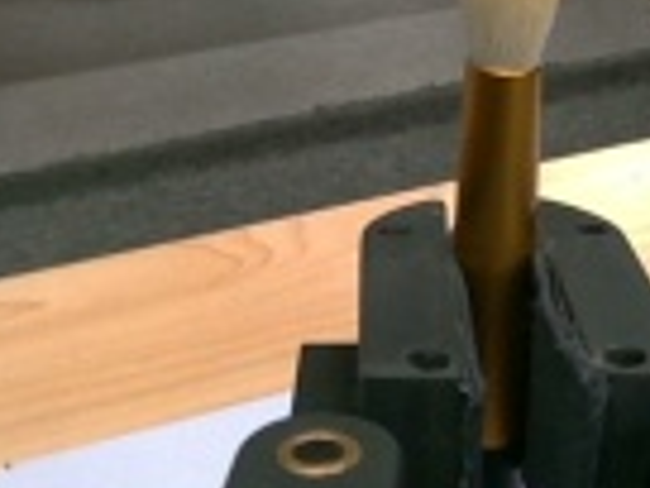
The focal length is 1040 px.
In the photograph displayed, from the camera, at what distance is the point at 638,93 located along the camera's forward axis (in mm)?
1491

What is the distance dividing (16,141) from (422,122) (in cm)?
54.6

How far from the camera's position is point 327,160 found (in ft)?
4.478

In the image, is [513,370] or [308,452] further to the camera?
[513,370]

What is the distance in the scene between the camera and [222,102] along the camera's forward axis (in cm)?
146.3

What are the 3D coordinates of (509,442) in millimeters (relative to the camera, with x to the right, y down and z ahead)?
(18, 19, 101)

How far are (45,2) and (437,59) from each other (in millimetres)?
637

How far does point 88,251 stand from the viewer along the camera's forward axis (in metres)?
1.252

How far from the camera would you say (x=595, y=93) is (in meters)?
1.493

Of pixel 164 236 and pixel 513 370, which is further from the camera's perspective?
pixel 164 236

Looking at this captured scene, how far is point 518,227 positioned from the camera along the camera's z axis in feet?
0.328

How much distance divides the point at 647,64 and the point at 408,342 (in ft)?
5.127

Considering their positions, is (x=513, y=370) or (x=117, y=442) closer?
(x=513, y=370)

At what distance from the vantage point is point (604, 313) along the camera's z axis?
0.286ft

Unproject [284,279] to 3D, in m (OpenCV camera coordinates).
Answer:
(-0.014, 0.013, 0.370)

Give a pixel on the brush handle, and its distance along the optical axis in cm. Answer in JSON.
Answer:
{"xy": [494, 251], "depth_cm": 10.1}

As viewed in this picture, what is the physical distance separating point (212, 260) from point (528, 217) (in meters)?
0.283

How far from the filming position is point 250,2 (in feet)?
5.438
